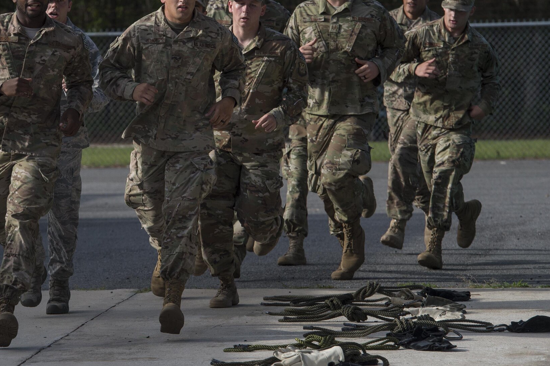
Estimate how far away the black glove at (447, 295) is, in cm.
1212.5
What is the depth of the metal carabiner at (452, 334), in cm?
1017.2
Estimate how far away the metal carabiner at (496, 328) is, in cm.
1042.2
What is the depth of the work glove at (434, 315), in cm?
1108.6
